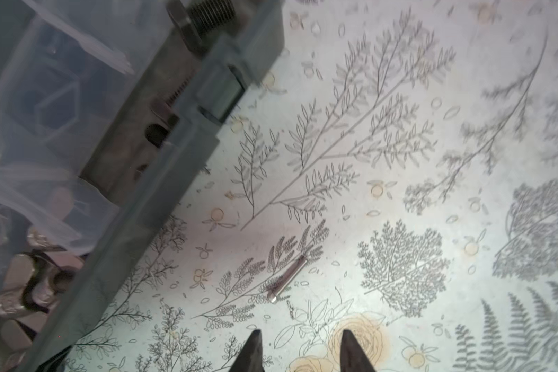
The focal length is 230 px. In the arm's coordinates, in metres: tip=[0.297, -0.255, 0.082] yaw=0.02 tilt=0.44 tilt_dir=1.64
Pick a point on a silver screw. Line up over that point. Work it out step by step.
Silver screw: pixel (287, 279)
Where the gripper would land: (307, 284)
Gap right in the picture ≈ -0.013 m
Gap up in the picture ≈ 0.003 m
Picture right, in the arm's axes = (cos(yaw), sin(yaw)) = (cos(0.02), sin(0.02)) = (1.000, 0.020)
Picture up, in the arm's axes = (-sin(yaw), cos(yaw)) = (-0.020, 1.000)
Move = gap right × picture right + gap up × picture up = -0.013 × (1.000, 0.020) + 0.003 × (-0.020, 1.000) = (-0.013, 0.003) m
Target = tip + move = (0.297, -0.255) + (-0.013, 0.003) = (0.284, -0.252) m
Length of the move = √((-0.013)² + 0.003²) = 0.013 m
Lined up to begin with (within 0.02 m)? 0.013 < 0.02, so yes
